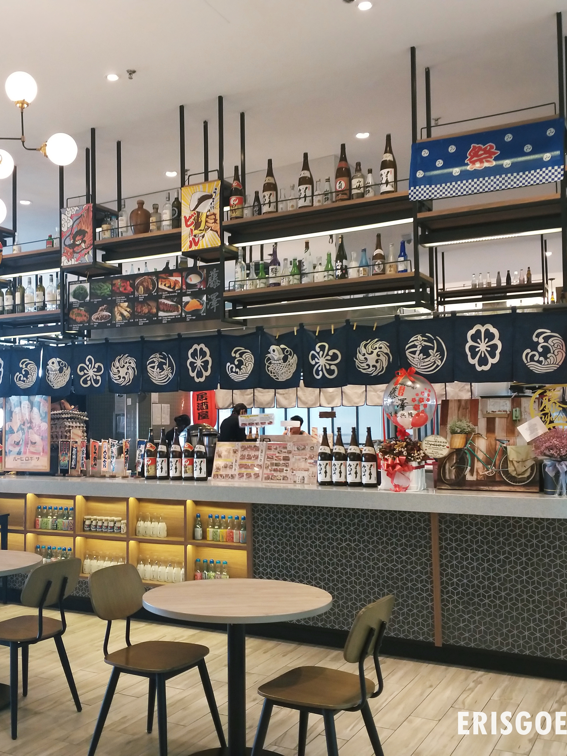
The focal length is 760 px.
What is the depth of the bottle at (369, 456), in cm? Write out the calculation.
Edge pixels: (368, 426), (370, 487)
Actual span ≈ 41.0 cm
Span in pixels = sqrt((370 - 368)^2 + (487 - 426)^2) = 61 px
Depth = focal length * actual span / span in pixels = 760 * 41.0 / 61 = 510.8 cm
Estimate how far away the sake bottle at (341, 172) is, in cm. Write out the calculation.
Edge pixels: (344, 143), (342, 200)
Actual span ≈ 37.0 cm
Span in pixels = sqrt((344 - 342)^2 + (200 - 143)^2) = 57 px
Depth = focal length * actual span / span in pixels = 760 * 37.0 / 57 = 493.3 cm
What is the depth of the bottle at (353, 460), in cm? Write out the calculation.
Edge pixels: (353, 427), (353, 486)
Actual span ≈ 39.7 cm
Span in pixels = 486 - 427 = 59 px
Depth = focal length * actual span / span in pixels = 760 * 39.7 / 59 = 511.4 cm
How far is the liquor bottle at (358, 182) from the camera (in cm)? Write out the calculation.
Edge pixels: (357, 161), (357, 198)
Actual span ≈ 23.4 cm
Span in pixels = 198 - 161 = 37 px
Depth = focal length * actual span / span in pixels = 760 * 23.4 / 37 = 480.6 cm
